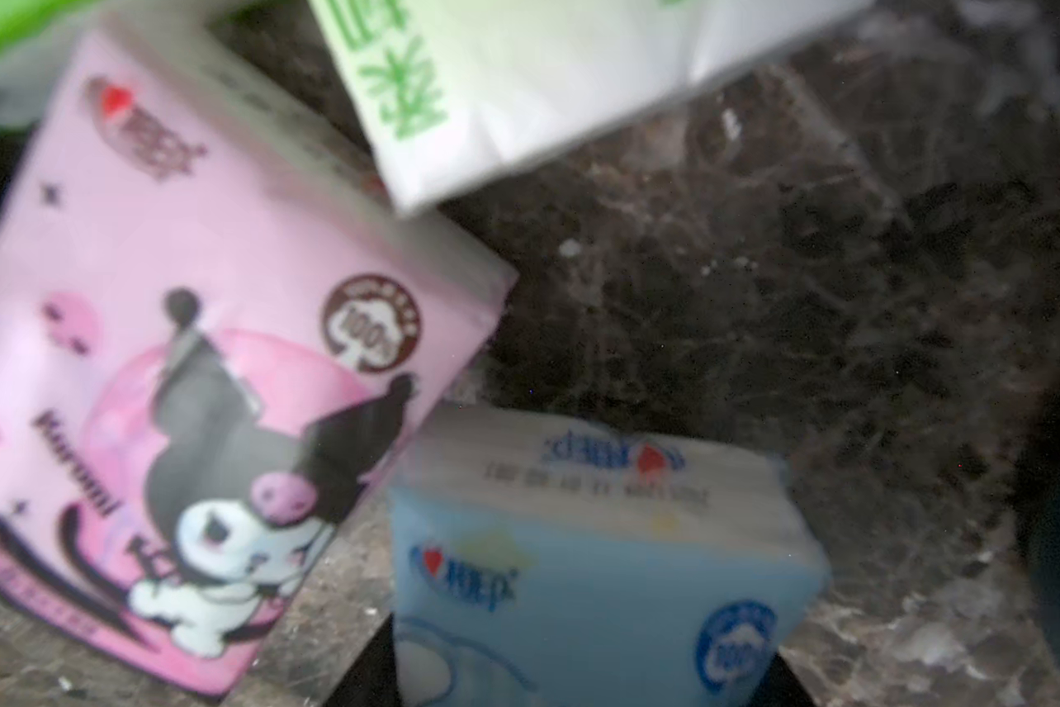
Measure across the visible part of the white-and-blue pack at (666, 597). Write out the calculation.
True span ≈ 4.7 cm
Edges: (394, 597), (816, 597)
Apparent span = 816 - 394 = 422 px
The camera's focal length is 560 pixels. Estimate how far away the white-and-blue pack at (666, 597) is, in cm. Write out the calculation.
Depth = focal length × true span / apparent span = 560 × 4.7 / 422 = 6.2 cm
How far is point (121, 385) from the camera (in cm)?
6.4
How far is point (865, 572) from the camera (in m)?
0.109
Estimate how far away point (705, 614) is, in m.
0.060
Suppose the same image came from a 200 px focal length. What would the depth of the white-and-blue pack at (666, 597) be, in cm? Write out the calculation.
Depth = focal length × true span / apparent span = 200 × 4.7 / 422 = 2.2 cm
